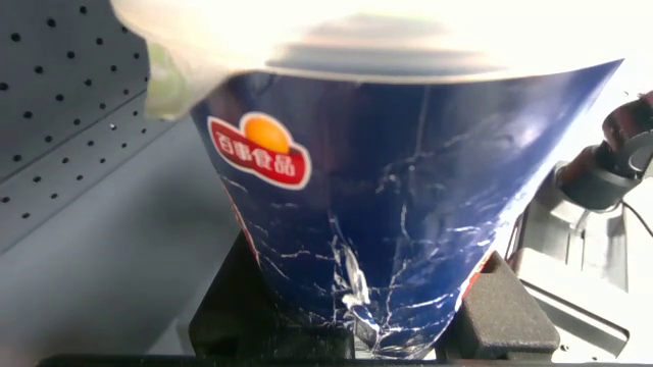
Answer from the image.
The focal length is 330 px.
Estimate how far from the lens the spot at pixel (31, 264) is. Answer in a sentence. The spot at pixel (31, 264) sits 27.6 cm from the camera.
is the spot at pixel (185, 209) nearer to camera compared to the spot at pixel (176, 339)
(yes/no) No.
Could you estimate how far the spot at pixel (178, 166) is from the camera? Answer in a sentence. The depth at the spot at pixel (178, 166) is 34.8 cm.
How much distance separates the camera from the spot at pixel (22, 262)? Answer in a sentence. From where the picture was taken, the spot at pixel (22, 262) is about 27.6 cm away.
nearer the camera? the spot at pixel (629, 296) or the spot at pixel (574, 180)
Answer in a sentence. Depth-wise, of the spot at pixel (629, 296) and the spot at pixel (574, 180), the nearer is the spot at pixel (629, 296).
